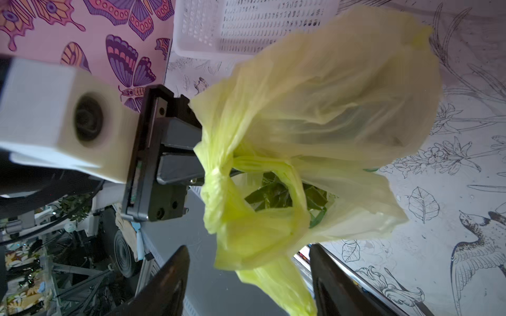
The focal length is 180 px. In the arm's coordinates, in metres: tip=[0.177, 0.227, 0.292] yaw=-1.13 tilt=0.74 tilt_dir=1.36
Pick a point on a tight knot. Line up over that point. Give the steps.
Tight knot: at (217, 172)
Going straight down, the gripper lands at: (249, 256)
Error right in the image ≈ -0.011 m
Error up in the image ≈ 0.043 m
Image right, in the arm's axes = (cos(yaw), sin(yaw)) = (cos(-1.13), sin(-1.13)) = (0.427, -0.904)
Image up, in the arm's axes = (-sin(yaw), cos(yaw)) = (0.904, 0.427)
Move = error right * image right + error up * image up = -0.011 * (0.427, -0.904) + 0.043 * (0.904, 0.427) = (0.034, 0.028) m
New position = tip + move = (0.177, 0.227) + (0.034, 0.028) = (0.211, 0.255) m
Distance to move = sqrt(0.034^2 + 0.028^2) = 0.044 m
Lined up already (within 0.02 m)? 0.044 >= 0.02, so no
